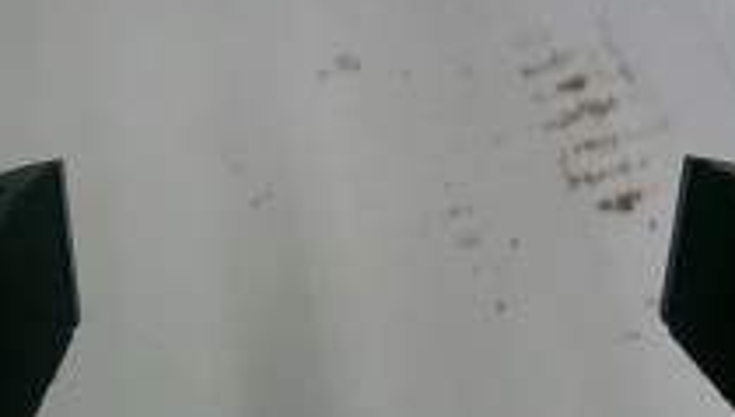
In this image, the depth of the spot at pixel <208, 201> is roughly 0.24 m.
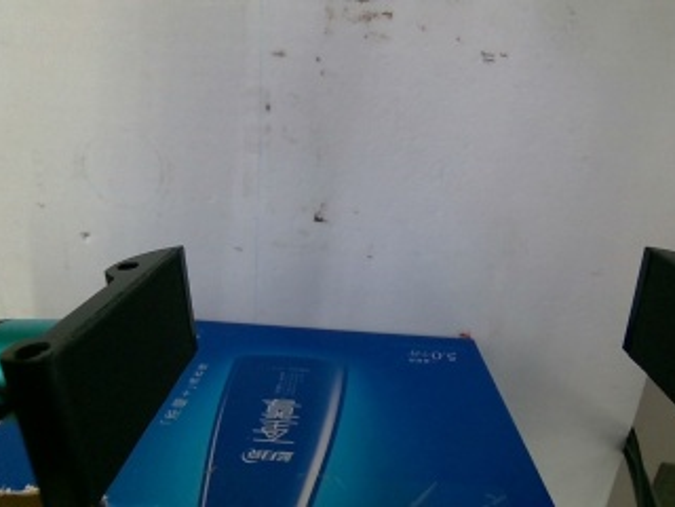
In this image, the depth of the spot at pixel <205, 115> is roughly 0.29 m.
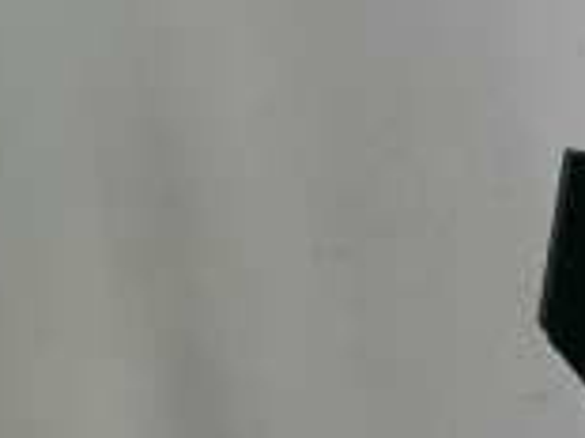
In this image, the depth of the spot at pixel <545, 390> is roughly 0.27 m.
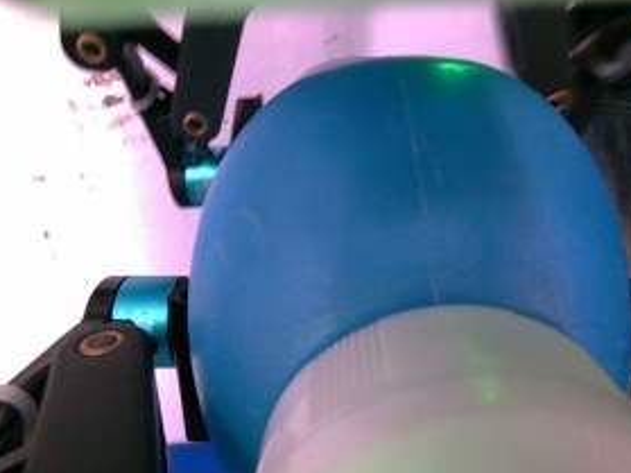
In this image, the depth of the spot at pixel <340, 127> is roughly 0.08 m.
